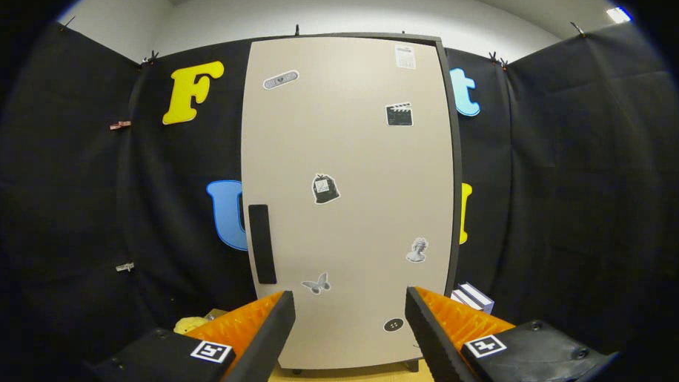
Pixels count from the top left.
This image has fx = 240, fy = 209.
distance camera to pixel (521, 50): 94.3cm
farther of pixel (164, 168) and the shoe cabinet at (348, 202): Pixel (164, 168)
est. distance pixel (164, 168) to the shoe cabinet at (348, 202): 82.5cm
